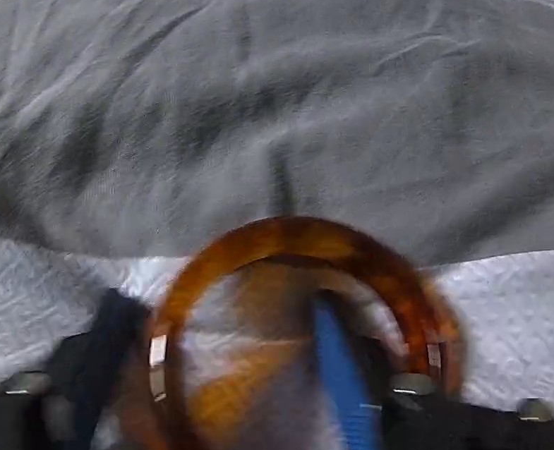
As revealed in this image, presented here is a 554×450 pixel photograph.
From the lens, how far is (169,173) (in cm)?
11.6

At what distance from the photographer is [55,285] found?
0.318 feet

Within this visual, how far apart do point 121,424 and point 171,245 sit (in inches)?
1.78

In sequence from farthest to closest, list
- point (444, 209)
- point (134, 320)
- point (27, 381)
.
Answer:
point (444, 209) → point (134, 320) → point (27, 381)

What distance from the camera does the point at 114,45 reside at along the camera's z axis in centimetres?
13.8

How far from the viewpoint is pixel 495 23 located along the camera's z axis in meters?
0.17

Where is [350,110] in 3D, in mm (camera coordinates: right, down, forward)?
(23, -35, 132)

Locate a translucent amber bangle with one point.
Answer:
(302, 244)

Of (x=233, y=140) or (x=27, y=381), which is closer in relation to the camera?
(x=27, y=381)

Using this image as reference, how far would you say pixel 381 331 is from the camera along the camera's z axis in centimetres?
10.1

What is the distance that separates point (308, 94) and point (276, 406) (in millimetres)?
93

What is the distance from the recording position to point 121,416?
8.4 centimetres

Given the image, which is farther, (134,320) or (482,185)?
(482,185)

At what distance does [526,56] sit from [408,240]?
119 millimetres

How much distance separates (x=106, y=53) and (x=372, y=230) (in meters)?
0.11

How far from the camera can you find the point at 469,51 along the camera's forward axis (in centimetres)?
15.4

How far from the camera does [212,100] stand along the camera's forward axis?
12.9cm

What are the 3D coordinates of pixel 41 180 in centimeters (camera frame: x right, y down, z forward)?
(-6.7, -1.2, 11.1)
